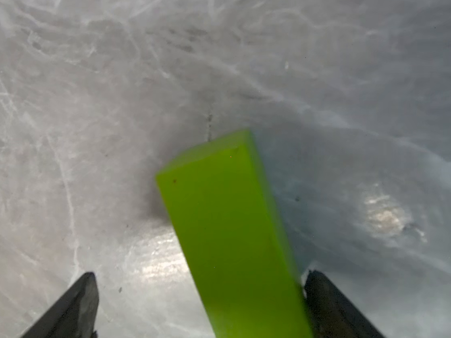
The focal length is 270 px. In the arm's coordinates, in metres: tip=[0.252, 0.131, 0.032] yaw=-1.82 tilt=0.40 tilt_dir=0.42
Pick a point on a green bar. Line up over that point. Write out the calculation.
Green bar: at (217, 198)
Going straight down, the gripper lands at: (199, 286)
Error right in the picture: about 0.007 m
Error up in the picture: about 0.034 m
Picture right, in the arm's axes = (cos(yaw), sin(yaw)) = (cos(-1.82), sin(-1.82)) = (-0.247, -0.969)
Picture up, in the arm's axes = (-sin(yaw), cos(yaw)) = (0.969, -0.247)
Move = error right * picture right + error up * picture up = 0.007 * (-0.247, -0.969) + 0.034 * (0.969, -0.247) = (0.031, -0.015) m
Target = tip + move = (0.252, 0.131) + (0.031, -0.015) = (0.283, 0.116) m
Distance to move = sqrt(0.031^2 + (-0.015)^2) = 0.034 m
Lined up before moving (within 0.02 m)? 0.034 >= 0.02, so no
